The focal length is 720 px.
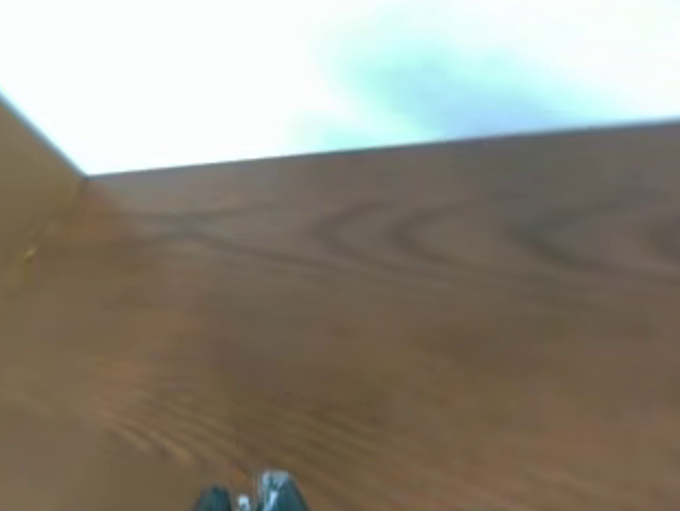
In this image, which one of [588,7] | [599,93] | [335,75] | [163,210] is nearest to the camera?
[588,7]

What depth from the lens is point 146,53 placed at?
73.7cm

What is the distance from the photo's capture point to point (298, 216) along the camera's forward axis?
71.9 cm

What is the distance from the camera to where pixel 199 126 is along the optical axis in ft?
2.664

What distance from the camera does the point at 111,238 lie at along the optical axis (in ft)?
2.915

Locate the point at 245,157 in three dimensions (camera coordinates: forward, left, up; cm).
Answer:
(82.7, 11.1, 11.3)

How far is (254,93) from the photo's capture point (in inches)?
28.52

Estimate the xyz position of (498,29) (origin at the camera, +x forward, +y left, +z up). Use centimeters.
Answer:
(55.4, -11.2, 16.4)

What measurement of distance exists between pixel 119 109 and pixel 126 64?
0.090 meters

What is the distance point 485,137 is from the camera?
0.652 metres

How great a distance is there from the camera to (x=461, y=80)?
1.993 ft

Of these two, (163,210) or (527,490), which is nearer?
(527,490)

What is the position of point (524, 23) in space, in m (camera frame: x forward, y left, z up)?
(0.541, -0.128, 0.164)

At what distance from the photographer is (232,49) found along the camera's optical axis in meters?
0.682

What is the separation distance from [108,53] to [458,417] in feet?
1.768

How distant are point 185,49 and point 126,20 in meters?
0.067

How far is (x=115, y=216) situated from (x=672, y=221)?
2.153 feet

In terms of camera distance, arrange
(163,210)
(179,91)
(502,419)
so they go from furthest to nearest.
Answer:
(163,210) → (179,91) → (502,419)

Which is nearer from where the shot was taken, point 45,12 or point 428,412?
point 428,412

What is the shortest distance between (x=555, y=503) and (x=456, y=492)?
60 mm

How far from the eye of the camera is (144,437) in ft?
2.084

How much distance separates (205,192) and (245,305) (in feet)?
0.700
